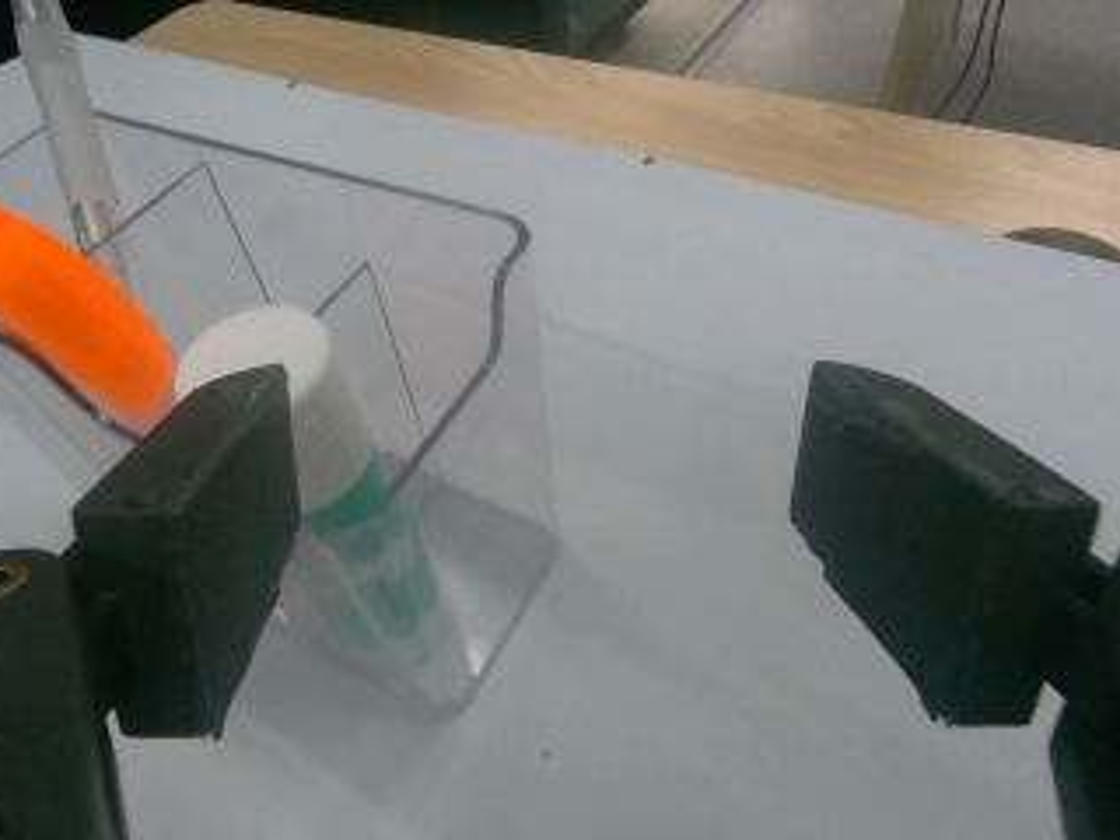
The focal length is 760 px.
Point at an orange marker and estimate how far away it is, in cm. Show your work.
Position in the image: (22, 274)
Edges: (19, 340), (83, 257)
Apparent size = √((83 - 19)² + (340 - 257)²) = 105 px
True size ≈ 1.7 cm
Distance = focal length × true size / apparent size = 760 × 1.7 / 105 = 12.3 cm
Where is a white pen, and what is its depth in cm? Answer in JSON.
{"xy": [68, 127], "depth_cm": 17.1}
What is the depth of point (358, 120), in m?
0.364
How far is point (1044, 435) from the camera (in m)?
0.208
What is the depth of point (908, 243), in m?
0.262
